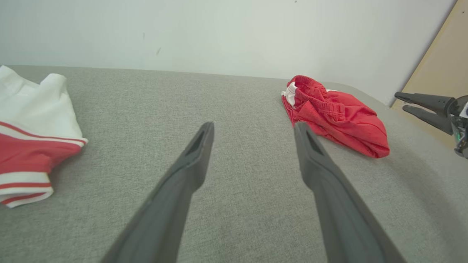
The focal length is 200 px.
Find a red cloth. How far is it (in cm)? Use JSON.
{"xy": [341, 120], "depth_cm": 30.3}
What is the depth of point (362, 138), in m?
0.30
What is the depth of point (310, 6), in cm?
59.2
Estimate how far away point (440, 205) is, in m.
0.29
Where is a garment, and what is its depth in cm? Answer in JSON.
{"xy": [34, 137], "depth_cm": 17.0}
